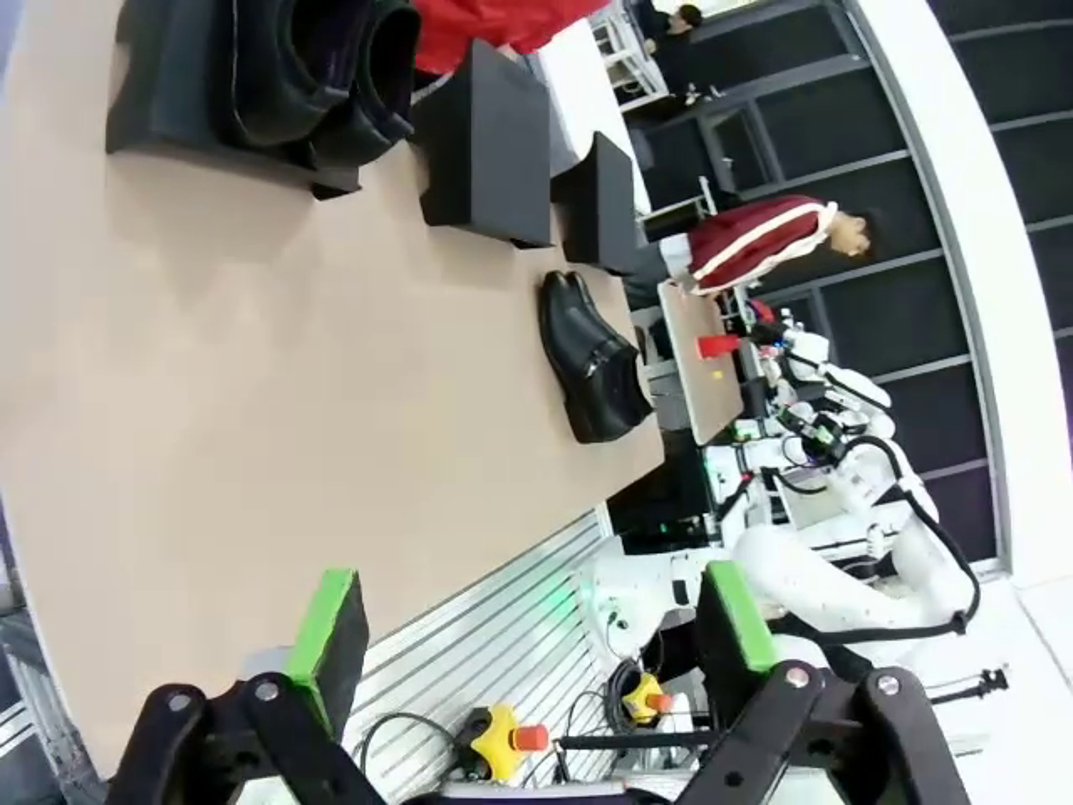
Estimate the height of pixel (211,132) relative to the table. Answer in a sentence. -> It's 2.5 inches up.
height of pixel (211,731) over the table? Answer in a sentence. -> Its height is 10.4 inches.
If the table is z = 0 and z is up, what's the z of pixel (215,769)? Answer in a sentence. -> It's 10.3 inches up.
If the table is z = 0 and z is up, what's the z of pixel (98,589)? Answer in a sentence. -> It's 0.0 inches up.
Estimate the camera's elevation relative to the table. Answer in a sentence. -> It's 14.9 inches up.
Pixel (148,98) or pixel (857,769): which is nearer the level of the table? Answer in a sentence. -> Pixel (148,98) is lower.
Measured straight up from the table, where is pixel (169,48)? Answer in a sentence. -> It's 3.0 inches up.
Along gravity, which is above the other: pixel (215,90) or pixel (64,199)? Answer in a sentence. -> Pixel (215,90) is higher.
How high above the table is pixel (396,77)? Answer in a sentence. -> It's 5.9 inches up.
